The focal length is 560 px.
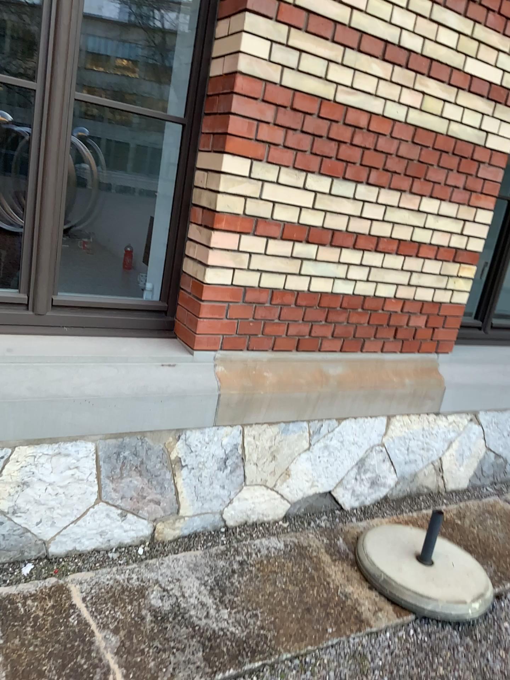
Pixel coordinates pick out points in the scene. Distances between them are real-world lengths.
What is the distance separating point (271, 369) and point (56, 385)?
92 centimetres

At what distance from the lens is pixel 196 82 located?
2.23 meters

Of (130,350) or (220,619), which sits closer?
(220,619)

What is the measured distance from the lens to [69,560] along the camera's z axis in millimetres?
2197

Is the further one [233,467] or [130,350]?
[233,467]

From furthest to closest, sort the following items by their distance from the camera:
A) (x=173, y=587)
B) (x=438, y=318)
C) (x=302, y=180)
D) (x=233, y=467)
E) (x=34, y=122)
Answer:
(x=438, y=318)
(x=233, y=467)
(x=302, y=180)
(x=173, y=587)
(x=34, y=122)

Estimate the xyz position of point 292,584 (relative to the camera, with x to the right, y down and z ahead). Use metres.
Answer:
(0.16, 1.03, 2.30)

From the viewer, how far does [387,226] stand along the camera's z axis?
2607 mm

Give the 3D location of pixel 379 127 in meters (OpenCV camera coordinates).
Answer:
(0.54, -0.88, 2.41)

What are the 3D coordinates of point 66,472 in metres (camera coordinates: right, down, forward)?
(-0.70, 0.52, 2.11)

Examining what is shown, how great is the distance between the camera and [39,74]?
2.01 m

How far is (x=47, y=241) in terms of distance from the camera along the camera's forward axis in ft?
6.97

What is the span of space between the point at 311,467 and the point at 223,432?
55 centimetres

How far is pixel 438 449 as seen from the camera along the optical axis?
3.16m

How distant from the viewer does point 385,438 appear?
2926 millimetres

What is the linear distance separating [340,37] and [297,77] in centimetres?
24

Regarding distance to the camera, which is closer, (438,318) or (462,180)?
(462,180)

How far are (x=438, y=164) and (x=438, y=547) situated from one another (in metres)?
1.77

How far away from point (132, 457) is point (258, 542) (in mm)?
740

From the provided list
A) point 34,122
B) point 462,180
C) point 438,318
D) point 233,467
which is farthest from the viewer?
point 438,318

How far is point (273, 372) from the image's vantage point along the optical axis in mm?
2502

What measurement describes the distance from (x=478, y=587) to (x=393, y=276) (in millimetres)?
1421

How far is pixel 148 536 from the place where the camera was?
93.5 inches
